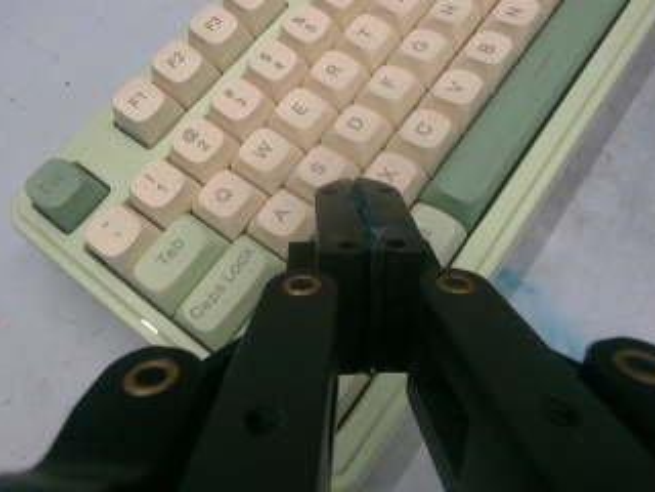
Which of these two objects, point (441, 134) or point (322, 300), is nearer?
point (322, 300)

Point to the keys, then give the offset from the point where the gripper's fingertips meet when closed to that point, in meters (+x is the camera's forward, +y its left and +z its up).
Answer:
(306, 101), offset (0.037, 0.012, 0.043)

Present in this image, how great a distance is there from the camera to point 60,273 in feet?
0.56

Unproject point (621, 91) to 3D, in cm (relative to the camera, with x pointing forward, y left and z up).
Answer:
(16.5, -11.0, 5.8)

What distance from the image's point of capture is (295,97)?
0.478ft

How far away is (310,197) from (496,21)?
8.9 centimetres

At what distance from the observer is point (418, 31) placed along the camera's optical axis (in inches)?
5.93

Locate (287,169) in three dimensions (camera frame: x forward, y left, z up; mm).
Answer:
(140, 13, 24)

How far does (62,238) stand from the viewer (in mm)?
141

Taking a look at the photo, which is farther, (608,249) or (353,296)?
(608,249)

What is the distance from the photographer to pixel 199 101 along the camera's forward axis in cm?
15.5

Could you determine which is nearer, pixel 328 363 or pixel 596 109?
pixel 328 363

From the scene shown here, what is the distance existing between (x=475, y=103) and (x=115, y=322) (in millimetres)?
143

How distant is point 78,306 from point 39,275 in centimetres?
2.3

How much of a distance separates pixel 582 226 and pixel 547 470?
0.12 meters

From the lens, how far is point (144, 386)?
2.39 inches

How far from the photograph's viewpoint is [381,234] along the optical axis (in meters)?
0.09

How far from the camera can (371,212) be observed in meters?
0.10
